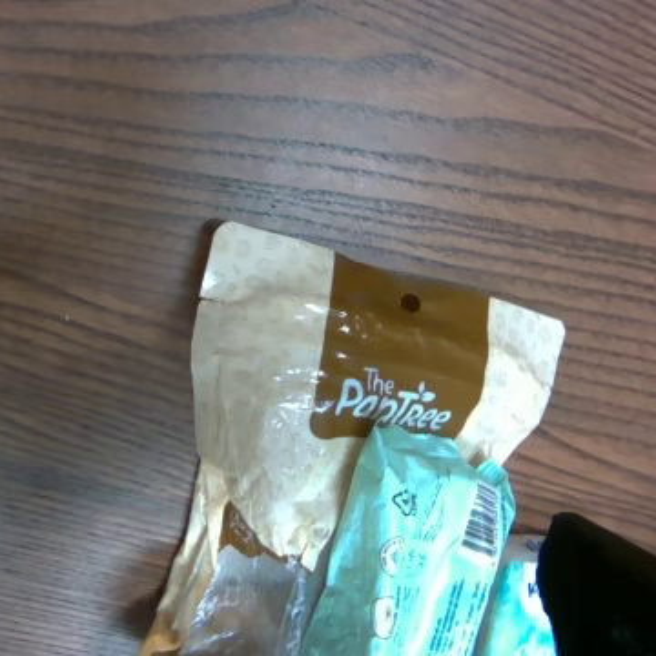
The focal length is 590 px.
Are both of these false from the camera's view: 'the teal packet at x=427, y=518 is left of the gripper' and 'the gripper is right of the teal packet at x=427, y=518'?
Yes
Within the frame, could more equal-width items be lined up side by side to the left of the teal packet at x=427, y=518 than to its right?
Yes
